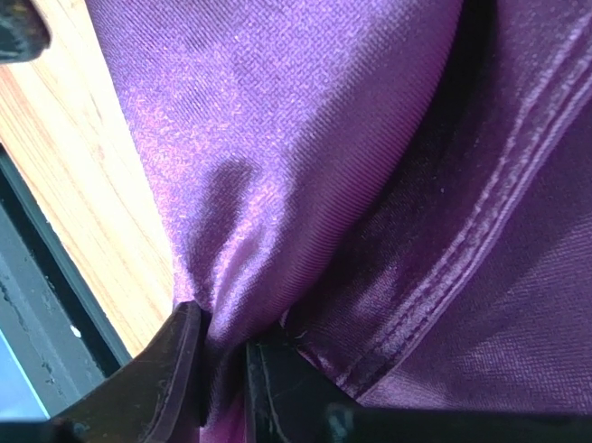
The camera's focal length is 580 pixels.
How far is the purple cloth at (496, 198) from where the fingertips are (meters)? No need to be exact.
0.08
